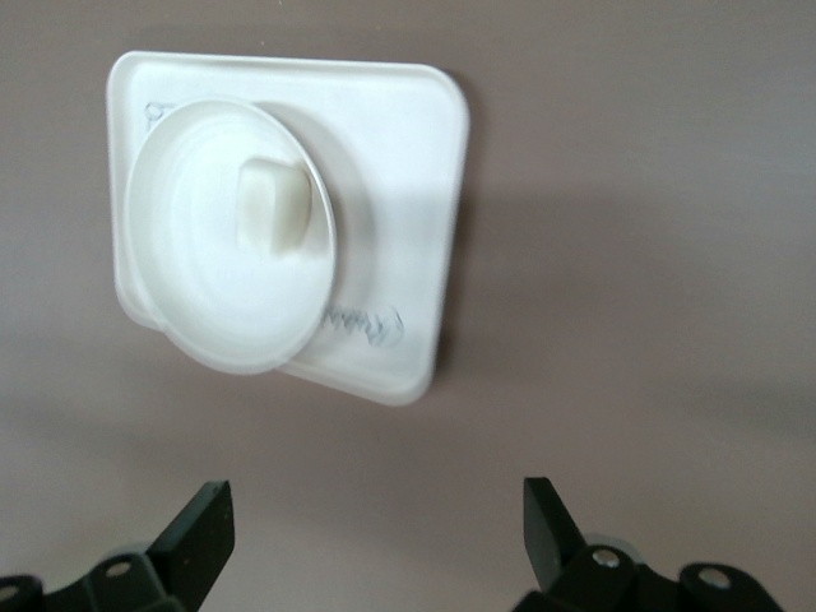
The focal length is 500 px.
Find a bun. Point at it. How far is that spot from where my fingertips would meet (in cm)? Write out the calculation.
Where the fingertips would meet: pixel (378, 487), depth ~ 16.4 cm
Bun: pixel (272, 205), depth ~ 35.0 cm
Ahead = object depth - fingertip depth = 35.0 - 16.4 = 18.6 cm
Right of the fingertips ~ -8.8 cm
Down from the fingertips ~ -13.2 cm
Straight-line distance = sqrt(ahead**2 + right**2 + down**2) = sqrt(18.6**2 + (-8.8)**2 + (-13.2)**2) = 24.4 cm
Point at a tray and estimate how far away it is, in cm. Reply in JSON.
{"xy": [408, 166], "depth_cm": 31.8}
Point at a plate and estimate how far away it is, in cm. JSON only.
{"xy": [191, 255], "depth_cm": 40.8}
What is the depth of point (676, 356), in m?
0.283
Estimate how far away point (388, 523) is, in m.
0.393
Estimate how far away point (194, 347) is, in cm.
42.3
